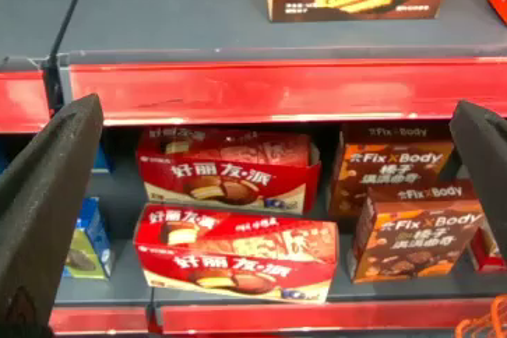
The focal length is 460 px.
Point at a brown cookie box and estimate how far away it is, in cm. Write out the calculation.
Position in the image: (419, 222)
Opposite edges: (355, 236), (479, 225)
Span in pixels = √((479 - 355)² + (236 - 225)²) = 124 px
Actual span ≈ 14.2 cm
Distance = focal length × actual span / span in pixels = 460 × 14.2 / 124 = 52.7 cm
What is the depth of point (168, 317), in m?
0.599
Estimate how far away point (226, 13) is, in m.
0.289
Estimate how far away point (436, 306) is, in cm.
58.7
